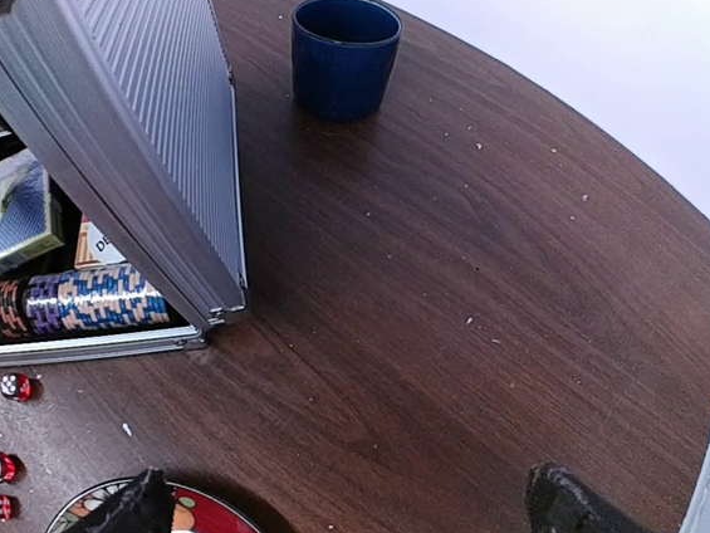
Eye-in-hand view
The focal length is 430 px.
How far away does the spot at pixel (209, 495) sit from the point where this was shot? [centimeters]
19 centimeters

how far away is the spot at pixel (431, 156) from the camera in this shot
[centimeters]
35 centimeters

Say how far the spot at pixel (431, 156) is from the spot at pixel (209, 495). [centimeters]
30 centimeters

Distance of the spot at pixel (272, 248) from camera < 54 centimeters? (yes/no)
yes

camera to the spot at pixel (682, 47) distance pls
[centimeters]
30 centimeters

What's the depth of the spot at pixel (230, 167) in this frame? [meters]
0.24 meters

